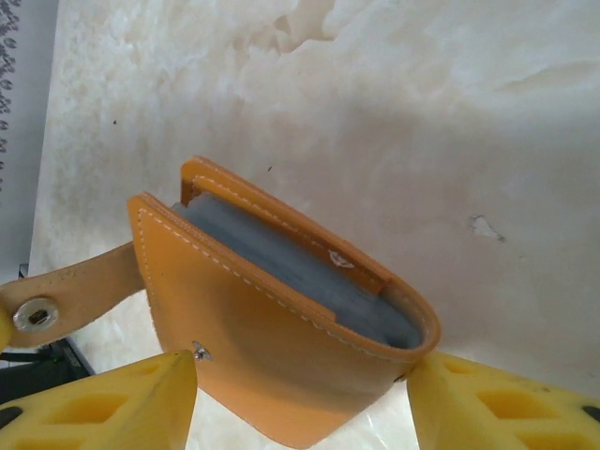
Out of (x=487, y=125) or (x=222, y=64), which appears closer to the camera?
(x=487, y=125)

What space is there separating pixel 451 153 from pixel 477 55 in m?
0.032

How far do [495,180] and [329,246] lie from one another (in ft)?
0.207

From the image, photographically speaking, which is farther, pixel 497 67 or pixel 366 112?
pixel 366 112

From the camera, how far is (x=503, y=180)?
4.43 inches

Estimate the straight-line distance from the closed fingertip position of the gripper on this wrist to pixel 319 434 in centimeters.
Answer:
4.5

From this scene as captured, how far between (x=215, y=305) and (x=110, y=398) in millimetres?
30

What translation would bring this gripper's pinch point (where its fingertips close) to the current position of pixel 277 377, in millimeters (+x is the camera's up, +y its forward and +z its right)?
(-5, 6, -7)

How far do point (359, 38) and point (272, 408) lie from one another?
0.475 ft

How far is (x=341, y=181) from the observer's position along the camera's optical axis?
155mm

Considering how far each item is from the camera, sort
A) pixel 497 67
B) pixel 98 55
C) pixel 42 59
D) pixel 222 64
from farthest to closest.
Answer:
1. pixel 42 59
2. pixel 98 55
3. pixel 222 64
4. pixel 497 67

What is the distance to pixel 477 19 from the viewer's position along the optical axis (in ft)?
0.394

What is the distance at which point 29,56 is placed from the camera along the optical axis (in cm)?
54.5

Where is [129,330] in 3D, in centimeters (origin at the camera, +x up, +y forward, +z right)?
(-8.1, 29.2, -13.6)

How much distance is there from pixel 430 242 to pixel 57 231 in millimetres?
475

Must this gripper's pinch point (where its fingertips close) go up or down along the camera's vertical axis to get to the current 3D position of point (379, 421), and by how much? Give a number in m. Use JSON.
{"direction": "down", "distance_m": 0.036}

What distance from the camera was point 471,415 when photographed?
6.1 centimetres

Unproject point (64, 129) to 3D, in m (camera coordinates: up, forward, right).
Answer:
(0.124, 0.457, -0.296)

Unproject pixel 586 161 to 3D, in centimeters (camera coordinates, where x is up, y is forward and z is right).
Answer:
(1.8, 9.9, 7.7)

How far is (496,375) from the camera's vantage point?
0.245 feet

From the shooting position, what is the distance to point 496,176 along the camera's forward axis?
4.48 inches

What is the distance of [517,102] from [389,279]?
0.071 meters

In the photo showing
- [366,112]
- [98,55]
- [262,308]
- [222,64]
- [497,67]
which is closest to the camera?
[262,308]

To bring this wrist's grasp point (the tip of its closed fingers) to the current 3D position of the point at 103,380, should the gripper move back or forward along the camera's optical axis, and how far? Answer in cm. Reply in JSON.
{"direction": "back", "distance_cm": 1.9}

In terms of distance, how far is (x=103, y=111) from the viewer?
362 mm

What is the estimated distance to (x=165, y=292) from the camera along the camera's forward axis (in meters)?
0.103

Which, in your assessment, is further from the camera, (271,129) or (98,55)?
(98,55)
